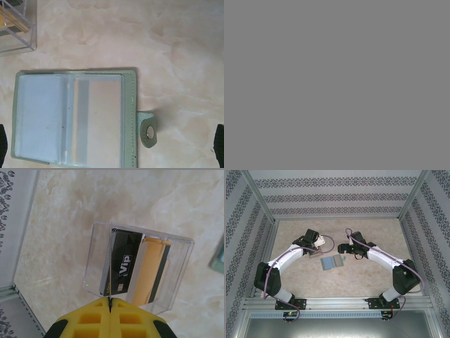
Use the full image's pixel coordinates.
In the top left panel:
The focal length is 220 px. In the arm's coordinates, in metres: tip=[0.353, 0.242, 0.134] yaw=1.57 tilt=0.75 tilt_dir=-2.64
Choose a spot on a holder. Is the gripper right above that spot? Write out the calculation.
Holder: pixel (74, 120)
Where the gripper would land: (163, 113)
Offset right in the picture ≈ -0.093 m
Offset up in the picture ≈ -0.009 m
Picture right, in the arm's axes = (cos(yaw), sin(yaw)) = (cos(1.57), sin(1.57)) = (0.001, 1.000)
Picture up, in the arm's axes = (-sin(yaw), cos(yaw)) = (-1.000, 0.001)
Move = offset right · picture right + offset up · picture up = -0.093 · (0.001, 1.000) + (-0.009) · (-1.000, 0.001) = (0.009, -0.093) m
Target = tip + move = (0.353, 0.242) + (0.009, -0.093) = (0.362, 0.149) m
Distance to move = √(0.009² + (-0.093)²) = 0.093 m
Lined up (within 0.02 m)? 0.093 ≥ 0.02, so no
